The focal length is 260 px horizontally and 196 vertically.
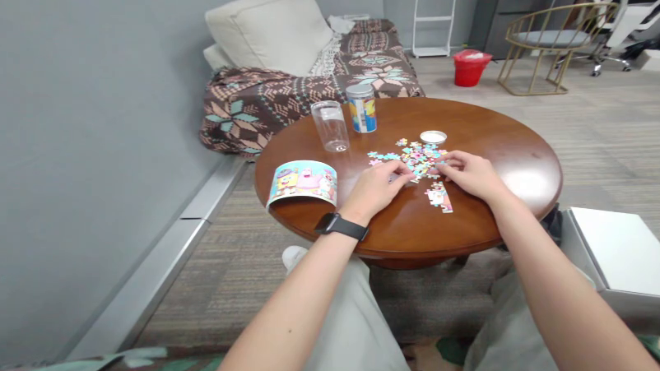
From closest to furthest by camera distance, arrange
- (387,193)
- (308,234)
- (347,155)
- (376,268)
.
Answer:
(387,193) < (308,234) < (347,155) < (376,268)

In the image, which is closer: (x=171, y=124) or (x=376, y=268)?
(x=376, y=268)

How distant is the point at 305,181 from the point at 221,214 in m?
0.981

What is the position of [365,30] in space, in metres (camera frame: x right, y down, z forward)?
(0.330, -1.940, 2.328)

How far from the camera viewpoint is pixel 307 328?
0.264 metres

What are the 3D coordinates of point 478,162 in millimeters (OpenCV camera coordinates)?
(222, -46, 349)

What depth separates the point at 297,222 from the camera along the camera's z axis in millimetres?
407

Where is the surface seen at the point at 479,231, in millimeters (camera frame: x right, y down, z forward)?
(205, 86, 322)

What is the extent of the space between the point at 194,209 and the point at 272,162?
0.839m

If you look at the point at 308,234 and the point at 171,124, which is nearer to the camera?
the point at 308,234

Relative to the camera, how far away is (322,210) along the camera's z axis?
1.320 ft

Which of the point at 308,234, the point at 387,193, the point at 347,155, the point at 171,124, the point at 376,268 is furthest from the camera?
the point at 171,124

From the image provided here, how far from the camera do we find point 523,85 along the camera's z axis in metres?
1.747

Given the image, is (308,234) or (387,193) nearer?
(387,193)

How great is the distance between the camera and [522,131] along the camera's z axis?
0.483m

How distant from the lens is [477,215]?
340 mm

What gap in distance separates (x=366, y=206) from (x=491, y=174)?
193 mm

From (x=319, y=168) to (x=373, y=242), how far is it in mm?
185

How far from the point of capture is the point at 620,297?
0.568 meters

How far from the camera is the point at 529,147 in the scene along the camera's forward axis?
44.0cm

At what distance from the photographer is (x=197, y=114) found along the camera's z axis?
1318mm

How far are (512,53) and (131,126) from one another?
2.553 m

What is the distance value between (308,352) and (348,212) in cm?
18.8
